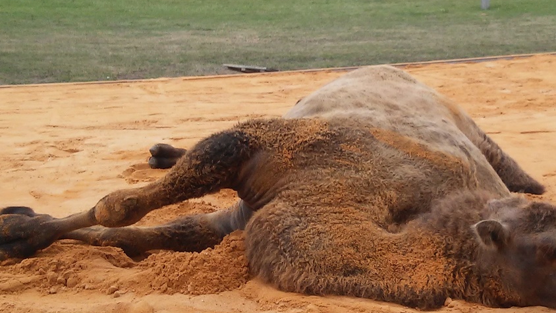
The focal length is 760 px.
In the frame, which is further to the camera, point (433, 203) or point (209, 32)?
point (209, 32)

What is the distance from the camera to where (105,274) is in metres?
4.64

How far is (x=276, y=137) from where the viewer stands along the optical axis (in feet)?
15.6

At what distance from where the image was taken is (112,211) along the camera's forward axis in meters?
4.78

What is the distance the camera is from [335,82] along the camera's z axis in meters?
6.44

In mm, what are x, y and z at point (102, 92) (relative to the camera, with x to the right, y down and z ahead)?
(-2621, -956, 11652)

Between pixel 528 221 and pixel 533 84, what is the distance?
25.7ft

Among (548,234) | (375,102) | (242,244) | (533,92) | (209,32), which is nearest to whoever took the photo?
(548,234)

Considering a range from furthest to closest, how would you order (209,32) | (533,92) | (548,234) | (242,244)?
(209,32) > (533,92) > (242,244) > (548,234)

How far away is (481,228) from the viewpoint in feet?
12.5

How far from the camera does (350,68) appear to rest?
43.1 feet

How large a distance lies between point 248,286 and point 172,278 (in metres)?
0.47

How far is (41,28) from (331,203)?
67.7ft

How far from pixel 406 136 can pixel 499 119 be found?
4367mm

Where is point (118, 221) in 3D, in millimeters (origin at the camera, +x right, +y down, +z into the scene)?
(-982, 406, 4792)

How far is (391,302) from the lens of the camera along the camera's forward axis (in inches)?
150

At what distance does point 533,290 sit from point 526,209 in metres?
0.43

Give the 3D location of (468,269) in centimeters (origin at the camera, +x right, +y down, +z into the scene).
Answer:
(101, 60, 396)

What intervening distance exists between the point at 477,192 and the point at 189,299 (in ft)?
6.01

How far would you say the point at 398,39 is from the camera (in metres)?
18.4

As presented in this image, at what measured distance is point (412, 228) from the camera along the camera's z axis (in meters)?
4.10

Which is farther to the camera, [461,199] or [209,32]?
[209,32]

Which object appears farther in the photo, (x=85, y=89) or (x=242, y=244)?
(x=85, y=89)
